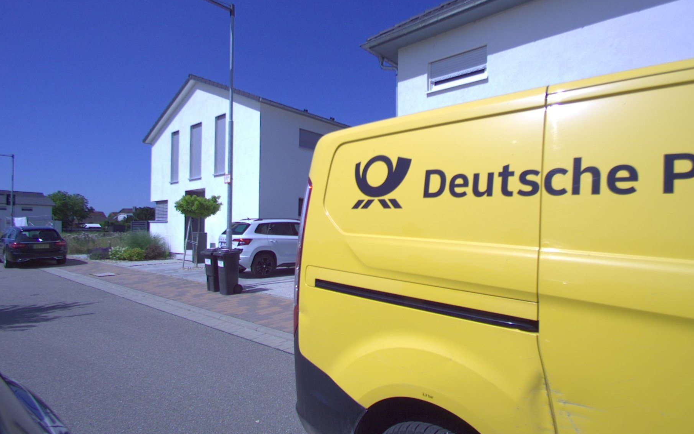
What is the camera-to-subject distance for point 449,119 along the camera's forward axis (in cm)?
210

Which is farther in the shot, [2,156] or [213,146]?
[2,156]

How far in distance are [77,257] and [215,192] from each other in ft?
26.5

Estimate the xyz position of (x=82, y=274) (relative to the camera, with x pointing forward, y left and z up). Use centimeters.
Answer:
(1182, 821, -173)

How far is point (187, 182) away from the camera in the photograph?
54.3 feet

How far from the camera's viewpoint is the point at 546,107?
4.17ft

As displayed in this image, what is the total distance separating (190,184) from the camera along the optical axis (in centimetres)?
1638

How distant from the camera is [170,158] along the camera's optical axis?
1770 centimetres

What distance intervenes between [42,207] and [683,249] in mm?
99337

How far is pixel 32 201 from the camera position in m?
78.9

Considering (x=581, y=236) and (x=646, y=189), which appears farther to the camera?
(x=581, y=236)

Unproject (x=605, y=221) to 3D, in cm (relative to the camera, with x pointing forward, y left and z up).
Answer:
(111, -74, -1)

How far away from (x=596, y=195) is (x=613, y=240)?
0.61 ft

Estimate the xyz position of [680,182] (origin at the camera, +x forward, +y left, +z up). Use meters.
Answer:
(1.13, -0.98, 0.10)

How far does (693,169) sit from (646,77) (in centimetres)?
32

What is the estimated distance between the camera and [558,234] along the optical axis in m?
1.16

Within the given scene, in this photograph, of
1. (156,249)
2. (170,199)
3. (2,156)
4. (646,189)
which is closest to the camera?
(646,189)

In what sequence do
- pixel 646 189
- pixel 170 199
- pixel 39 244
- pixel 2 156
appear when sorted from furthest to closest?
pixel 2 156 > pixel 170 199 > pixel 39 244 > pixel 646 189

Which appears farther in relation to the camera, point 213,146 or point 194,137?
point 194,137

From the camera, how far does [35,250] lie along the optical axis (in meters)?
13.4

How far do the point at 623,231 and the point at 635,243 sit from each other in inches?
1.7

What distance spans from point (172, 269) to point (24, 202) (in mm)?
87487

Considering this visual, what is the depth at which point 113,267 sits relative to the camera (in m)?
13.6
